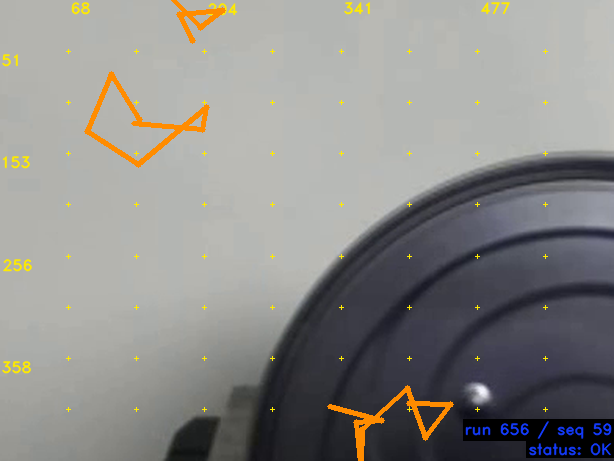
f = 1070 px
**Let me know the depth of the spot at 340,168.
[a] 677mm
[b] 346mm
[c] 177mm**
b

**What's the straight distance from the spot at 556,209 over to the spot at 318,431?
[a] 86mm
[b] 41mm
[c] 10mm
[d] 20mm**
b

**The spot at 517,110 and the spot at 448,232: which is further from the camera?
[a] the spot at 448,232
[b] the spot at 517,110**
b

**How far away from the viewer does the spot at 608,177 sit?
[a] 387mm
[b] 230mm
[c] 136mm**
c

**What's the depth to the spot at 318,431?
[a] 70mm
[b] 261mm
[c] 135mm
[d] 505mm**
c

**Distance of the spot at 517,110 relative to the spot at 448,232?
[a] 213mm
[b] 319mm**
a

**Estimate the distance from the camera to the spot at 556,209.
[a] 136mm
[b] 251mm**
a

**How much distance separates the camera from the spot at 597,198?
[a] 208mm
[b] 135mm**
b

